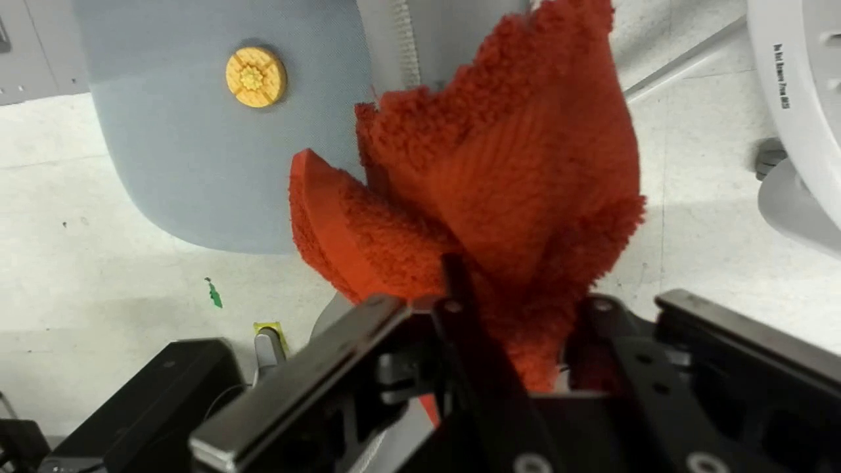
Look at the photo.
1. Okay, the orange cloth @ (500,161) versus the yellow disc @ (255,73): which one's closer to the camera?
The orange cloth.
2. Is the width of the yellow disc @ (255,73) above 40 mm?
Yep.
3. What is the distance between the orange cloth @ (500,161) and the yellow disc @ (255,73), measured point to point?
54.9 cm.
